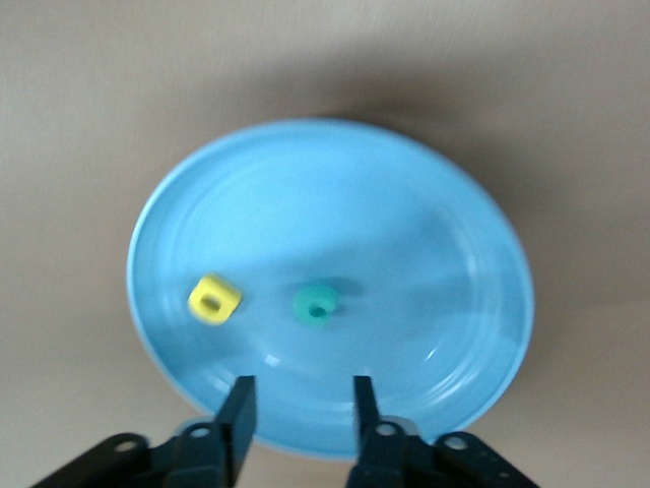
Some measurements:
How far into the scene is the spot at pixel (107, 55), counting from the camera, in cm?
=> Estimated at 17.2 centimetres.
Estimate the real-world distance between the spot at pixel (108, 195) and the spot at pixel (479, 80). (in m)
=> 0.187 metres
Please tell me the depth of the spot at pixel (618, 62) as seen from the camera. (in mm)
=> The camera is 149 millimetres from the spot at pixel (618, 62).
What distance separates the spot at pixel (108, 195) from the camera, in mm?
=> The depth is 204 millimetres.
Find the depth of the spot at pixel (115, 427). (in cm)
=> That's 29.4 centimetres.
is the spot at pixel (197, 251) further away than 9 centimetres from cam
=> yep
